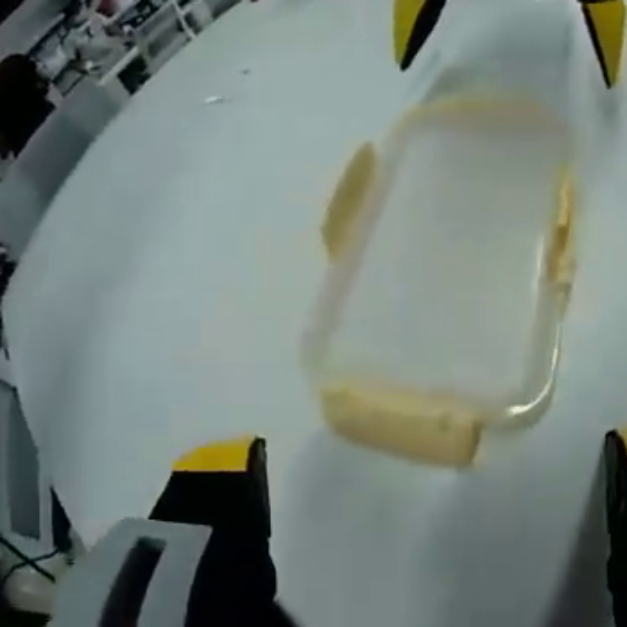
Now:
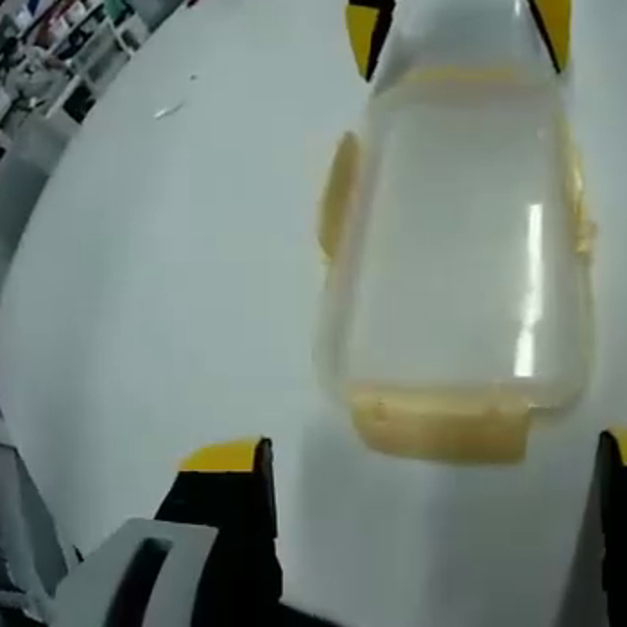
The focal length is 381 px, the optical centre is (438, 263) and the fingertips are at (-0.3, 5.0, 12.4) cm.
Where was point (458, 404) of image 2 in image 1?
[415, 406]
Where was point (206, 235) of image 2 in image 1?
[228, 223]
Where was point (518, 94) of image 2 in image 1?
[545, 131]
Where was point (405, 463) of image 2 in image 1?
[365, 452]
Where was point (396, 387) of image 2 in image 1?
[366, 382]
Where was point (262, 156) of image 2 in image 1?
[291, 157]
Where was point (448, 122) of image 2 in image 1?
[470, 149]
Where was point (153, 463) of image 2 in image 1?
[142, 431]
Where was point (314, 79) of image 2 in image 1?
[353, 91]
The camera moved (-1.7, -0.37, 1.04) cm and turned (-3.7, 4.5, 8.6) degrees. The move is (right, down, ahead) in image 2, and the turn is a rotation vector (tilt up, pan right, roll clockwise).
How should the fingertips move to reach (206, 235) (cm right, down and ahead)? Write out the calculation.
Same point in image 1: (228, 223)
Lens distortion: too large to triangulate
Estimated depth ≈ 21.5 cm
Right of the camera ≈ -15.1 cm
Down from the camera ≈ -1.8 cm
Offset = (right, down, depth) - fingertips = (-15.1, -1.8, 21.5) - (-0.3, 5.0, 12.4) = (-14.8, -6.8, 9.1) cm
Between the fingers? no
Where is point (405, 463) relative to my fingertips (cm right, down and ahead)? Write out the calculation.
Same point in image 1: (365, 452)
Lens distortion: noticeable, but triangulation still works here
Corrected for the turn = (365, 452) rotated by (3.7, -4.5, -8.6) degrees = (363, 436)
Shift in x = 363 - 405 = -42 px
Pixels from centre = 363 - 438 = -75 px
Depth = (focal length × move right - pixels from centre × move ahead) / shift = (381 × (-1.7) - (-75) × 1.04) / (-42) = (-647.7 - (-78)) / (-42) = -569.7 / (-42) = 13.6 cm
Right of the camera ≈ -1.3 cm
Down from the camera ≈ 7.9 cm
Offset = (right, down, depth) - fingertips = (-1.3, 7.9, 13.6) - (-0.3, 5.0, 12.4) = (-1.0, 2.9, 1.2) cm
Between the fingers? no
